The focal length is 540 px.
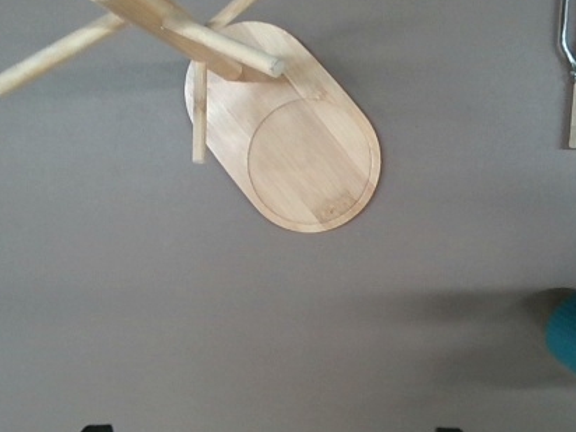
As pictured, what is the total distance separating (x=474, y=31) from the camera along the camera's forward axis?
51.2 centimetres

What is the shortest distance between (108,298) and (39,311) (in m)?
0.079

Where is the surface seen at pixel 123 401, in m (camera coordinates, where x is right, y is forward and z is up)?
(-0.181, 0.589, -0.205)

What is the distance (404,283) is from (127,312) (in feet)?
0.960

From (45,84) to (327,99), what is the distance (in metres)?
0.284

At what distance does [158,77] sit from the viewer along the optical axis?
0.547 m

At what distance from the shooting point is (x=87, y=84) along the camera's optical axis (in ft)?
1.819

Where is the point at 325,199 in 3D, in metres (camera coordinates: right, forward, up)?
(0.036, 0.533, 0.016)

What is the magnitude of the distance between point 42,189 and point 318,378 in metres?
0.348

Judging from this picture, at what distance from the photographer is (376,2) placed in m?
0.518

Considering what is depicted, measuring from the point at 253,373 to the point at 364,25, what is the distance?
368 mm

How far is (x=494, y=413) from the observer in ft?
1.805

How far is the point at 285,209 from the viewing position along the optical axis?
21.18 inches

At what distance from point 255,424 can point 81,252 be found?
26.1 centimetres

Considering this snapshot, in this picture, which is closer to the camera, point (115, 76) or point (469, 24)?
point (469, 24)

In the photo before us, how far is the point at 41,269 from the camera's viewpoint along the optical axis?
58.1cm

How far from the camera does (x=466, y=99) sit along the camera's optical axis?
520mm

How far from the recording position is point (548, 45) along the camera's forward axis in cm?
50.7

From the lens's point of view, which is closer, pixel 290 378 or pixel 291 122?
pixel 291 122

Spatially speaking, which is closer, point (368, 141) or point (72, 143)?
point (368, 141)

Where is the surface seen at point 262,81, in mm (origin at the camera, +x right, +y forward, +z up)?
(-24, 527, 127)
